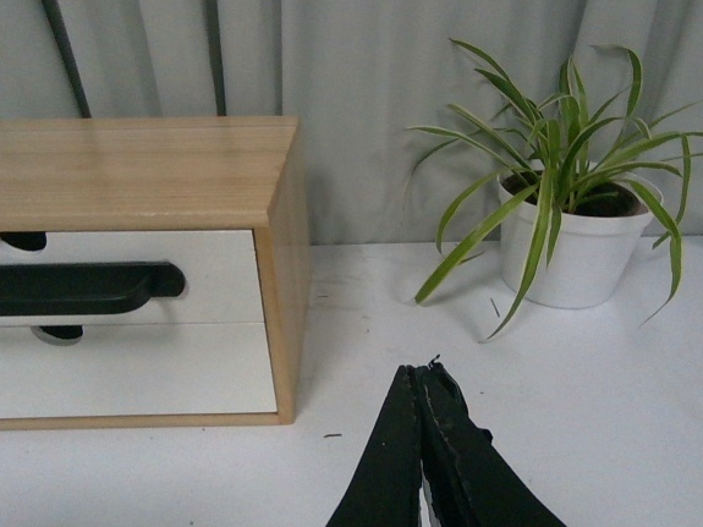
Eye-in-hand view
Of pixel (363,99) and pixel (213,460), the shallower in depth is pixel (213,460).
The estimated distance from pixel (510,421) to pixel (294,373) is 20.0 cm.
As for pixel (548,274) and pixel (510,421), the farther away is pixel (548,274).
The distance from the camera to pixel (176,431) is 43.0 cm.
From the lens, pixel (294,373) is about 43.9 cm away.
